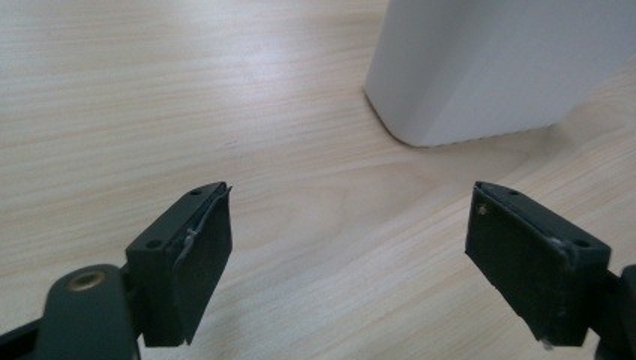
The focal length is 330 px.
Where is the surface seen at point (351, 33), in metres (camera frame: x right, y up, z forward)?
(0.027, 0.119, 0.263)

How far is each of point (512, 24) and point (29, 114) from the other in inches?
8.97

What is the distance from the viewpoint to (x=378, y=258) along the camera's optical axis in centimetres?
15.1

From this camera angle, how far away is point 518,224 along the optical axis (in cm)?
7.4

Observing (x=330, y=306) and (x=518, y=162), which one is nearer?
(x=330, y=306)

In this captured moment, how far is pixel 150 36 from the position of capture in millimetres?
216

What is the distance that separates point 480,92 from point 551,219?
0.364 feet

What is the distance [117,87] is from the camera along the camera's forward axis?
7.22 inches

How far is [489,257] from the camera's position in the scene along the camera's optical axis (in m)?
0.085

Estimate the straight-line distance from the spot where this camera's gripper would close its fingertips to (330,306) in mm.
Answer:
50

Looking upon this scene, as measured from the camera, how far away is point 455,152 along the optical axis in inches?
7.96

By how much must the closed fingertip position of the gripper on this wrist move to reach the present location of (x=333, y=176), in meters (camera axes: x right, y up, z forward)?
(-0.001, 0.010, 0.061)

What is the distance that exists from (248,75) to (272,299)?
5.58 inches

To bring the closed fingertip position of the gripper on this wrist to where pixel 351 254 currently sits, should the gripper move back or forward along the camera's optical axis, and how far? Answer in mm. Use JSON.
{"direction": "forward", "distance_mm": 37}

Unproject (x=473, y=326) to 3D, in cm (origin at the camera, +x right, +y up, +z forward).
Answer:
(6.8, -6.4, 14.1)

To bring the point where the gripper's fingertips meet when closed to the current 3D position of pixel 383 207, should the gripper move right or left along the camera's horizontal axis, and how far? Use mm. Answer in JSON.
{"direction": "right", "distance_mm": 24}

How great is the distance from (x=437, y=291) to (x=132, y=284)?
126mm

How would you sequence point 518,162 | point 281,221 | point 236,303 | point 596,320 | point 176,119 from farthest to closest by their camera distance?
point 518,162 → point 176,119 → point 281,221 → point 236,303 → point 596,320

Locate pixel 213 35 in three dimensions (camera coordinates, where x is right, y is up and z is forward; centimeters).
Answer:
(-7.4, 10.3, 22.9)

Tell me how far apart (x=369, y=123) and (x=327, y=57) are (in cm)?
6.9

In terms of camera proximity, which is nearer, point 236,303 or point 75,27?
point 236,303

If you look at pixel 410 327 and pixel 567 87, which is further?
pixel 567 87

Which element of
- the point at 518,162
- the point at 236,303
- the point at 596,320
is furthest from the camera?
the point at 518,162

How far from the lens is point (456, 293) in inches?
5.84

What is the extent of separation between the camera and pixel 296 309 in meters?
0.131

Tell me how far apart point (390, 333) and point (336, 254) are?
0.039 metres

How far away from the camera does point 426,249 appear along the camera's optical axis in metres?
0.159
